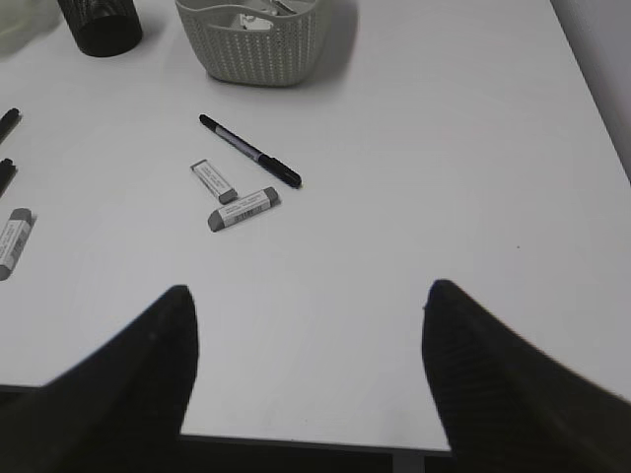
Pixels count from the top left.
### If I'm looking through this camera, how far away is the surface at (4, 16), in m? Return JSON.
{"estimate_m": 0.587}

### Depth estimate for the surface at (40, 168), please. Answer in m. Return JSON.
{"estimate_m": 0.465}

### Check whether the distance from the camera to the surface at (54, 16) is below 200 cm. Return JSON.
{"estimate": true}

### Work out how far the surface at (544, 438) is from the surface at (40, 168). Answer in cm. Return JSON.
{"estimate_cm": 50.2}

